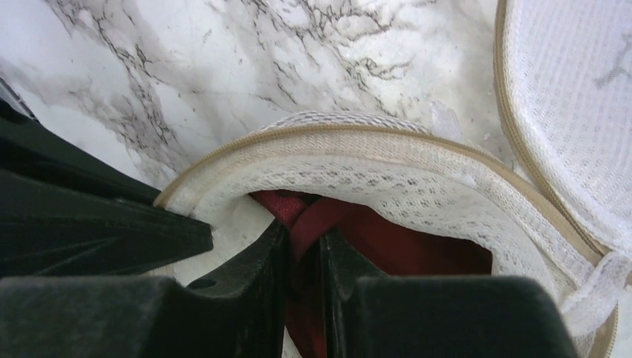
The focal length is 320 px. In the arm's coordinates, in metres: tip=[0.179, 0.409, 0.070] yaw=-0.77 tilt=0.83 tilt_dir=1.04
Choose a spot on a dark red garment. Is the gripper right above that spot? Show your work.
Dark red garment: pixel (409, 253)
Spot straight below the gripper: (328, 203)
Offset right in the picture: about 0.047 m
Offset up in the picture: about -0.014 m
Picture right, in the arm's axes = (cos(yaw), sin(yaw)) = (cos(-0.77), sin(-0.77)) = (0.718, -0.696)
Picture up, in the arm's axes = (-sin(yaw), cos(yaw)) = (0.696, 0.718)
Move = offset right * picture right + offset up * picture up = 0.047 * (0.718, -0.696) + (-0.014) * (0.696, 0.718) = (0.024, -0.043) m
New position = tip + move = (0.179, 0.409) + (0.024, -0.043) = (0.203, 0.366) m
Length of the move = sqrt(0.024^2 + (-0.043)^2) = 0.049 m
Lined up (within 0.02 m)? 0.049 >= 0.02, so no
